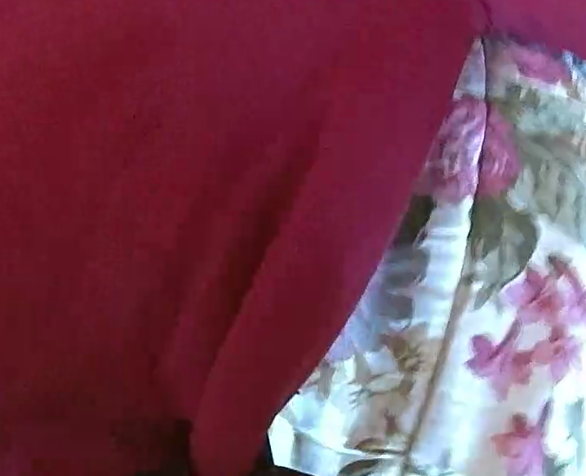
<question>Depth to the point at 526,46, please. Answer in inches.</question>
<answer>8.8 in or so.</answer>
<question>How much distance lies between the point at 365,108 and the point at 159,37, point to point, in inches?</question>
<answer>About 3.6 in apart.</answer>
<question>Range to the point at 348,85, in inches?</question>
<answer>Its depth is about 7.2 in.</answer>
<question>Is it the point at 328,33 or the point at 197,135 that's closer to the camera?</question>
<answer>Should be the point at 197,135.</answer>
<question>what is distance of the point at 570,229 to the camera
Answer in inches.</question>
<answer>About 6.8 in from the camera.</answer>
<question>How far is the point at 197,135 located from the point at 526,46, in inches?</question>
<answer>approx 6.8 in</answer>
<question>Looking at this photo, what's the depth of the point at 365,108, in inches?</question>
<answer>That's 6.8 in.</answer>
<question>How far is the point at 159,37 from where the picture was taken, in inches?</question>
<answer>It's roughly 7.8 in from the lens.</answer>
